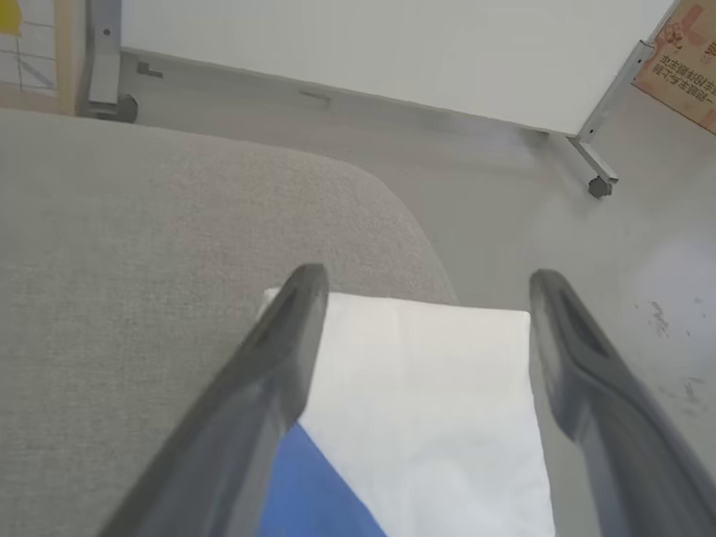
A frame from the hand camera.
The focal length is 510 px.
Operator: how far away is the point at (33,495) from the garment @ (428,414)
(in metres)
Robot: 0.155 metres
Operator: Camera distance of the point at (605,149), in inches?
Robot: 65.6 inches
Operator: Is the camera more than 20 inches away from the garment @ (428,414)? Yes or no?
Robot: no
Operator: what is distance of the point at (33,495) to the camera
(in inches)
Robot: 8.1 inches
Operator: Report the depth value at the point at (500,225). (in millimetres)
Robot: 1181 millimetres
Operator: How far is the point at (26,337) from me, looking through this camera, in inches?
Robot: 9.6 inches
